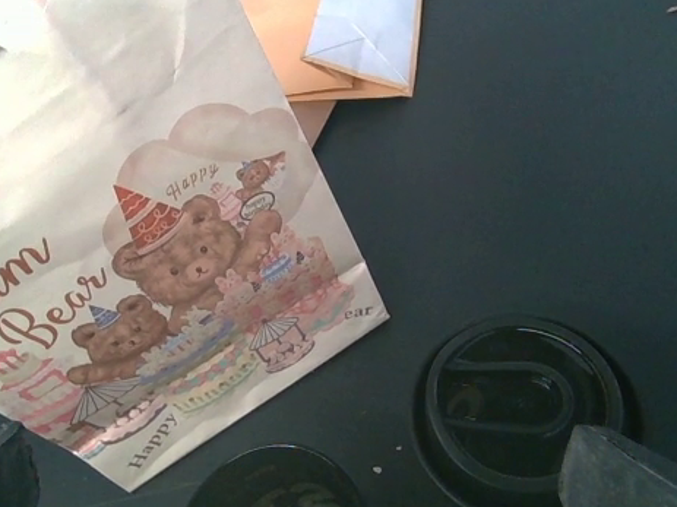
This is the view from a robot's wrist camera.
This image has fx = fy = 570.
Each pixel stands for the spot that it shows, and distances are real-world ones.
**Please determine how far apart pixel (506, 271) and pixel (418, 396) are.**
Roughly 172 millimetres.

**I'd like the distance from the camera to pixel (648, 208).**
388 millimetres or so.

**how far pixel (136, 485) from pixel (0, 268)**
Around 196 millimetres.

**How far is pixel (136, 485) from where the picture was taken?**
Roughly 360 millimetres.

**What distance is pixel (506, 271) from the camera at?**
Somewhere near 388 millimetres.

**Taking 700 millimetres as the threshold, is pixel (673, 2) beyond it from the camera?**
no

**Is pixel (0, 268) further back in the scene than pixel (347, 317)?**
no

